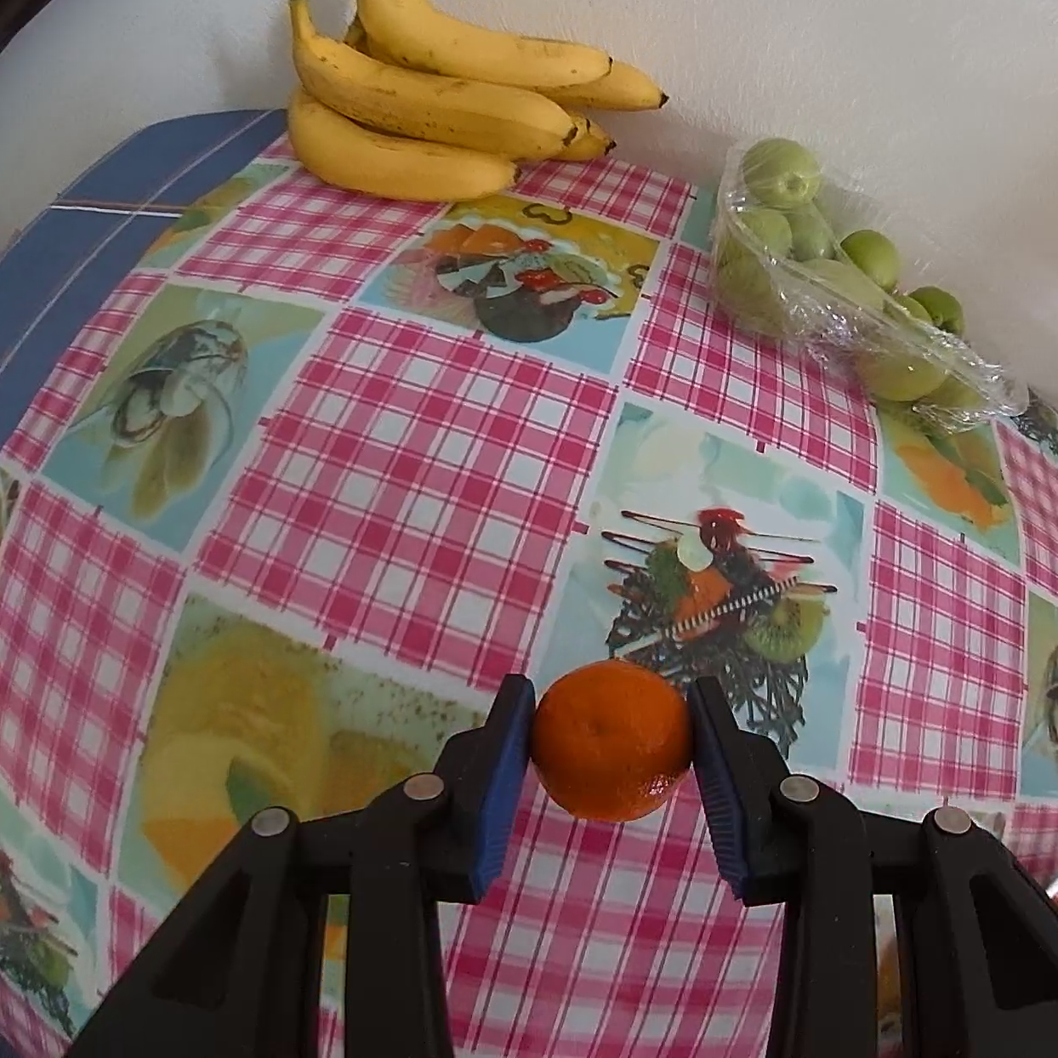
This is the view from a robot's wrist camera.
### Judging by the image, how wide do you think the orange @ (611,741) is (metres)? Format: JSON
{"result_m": 0.034}

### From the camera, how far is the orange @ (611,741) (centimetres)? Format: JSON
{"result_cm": 10.1}

